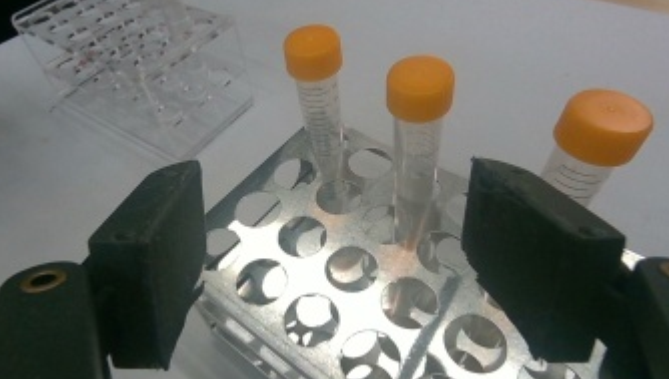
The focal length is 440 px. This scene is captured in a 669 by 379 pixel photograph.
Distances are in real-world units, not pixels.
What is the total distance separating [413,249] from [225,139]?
0.646 ft

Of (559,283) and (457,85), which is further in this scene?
(457,85)

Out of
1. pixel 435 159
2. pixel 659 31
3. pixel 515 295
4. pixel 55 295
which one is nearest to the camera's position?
pixel 55 295

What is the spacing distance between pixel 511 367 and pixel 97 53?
28.8cm

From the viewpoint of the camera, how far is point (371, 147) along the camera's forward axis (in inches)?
7.71

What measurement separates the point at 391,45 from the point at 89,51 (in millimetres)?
237

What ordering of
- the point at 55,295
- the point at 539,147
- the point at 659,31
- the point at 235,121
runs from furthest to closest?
the point at 659,31, the point at 235,121, the point at 539,147, the point at 55,295

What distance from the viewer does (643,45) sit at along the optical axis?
359 mm

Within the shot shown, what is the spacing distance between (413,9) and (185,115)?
0.249 meters

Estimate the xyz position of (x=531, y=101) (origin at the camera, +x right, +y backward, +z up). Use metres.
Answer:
(0.141, -0.323, 0.063)

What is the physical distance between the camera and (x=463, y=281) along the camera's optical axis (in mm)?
151

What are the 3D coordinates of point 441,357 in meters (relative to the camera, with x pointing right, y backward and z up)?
(0.032, -0.134, -0.051)

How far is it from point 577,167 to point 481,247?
0.159 ft

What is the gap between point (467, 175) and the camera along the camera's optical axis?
0.279 metres

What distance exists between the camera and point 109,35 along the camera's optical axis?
0.287 m

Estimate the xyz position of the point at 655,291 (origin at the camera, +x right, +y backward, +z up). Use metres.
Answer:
(0.046, -0.065, -0.015)

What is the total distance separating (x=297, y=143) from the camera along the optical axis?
0.659ft

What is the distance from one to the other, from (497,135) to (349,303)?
20.0 centimetres

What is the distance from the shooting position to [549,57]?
0.356 m

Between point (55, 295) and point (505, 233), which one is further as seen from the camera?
point (505, 233)

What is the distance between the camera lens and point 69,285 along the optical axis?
0.207ft

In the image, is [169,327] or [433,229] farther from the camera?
[433,229]

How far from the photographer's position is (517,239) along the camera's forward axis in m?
0.086
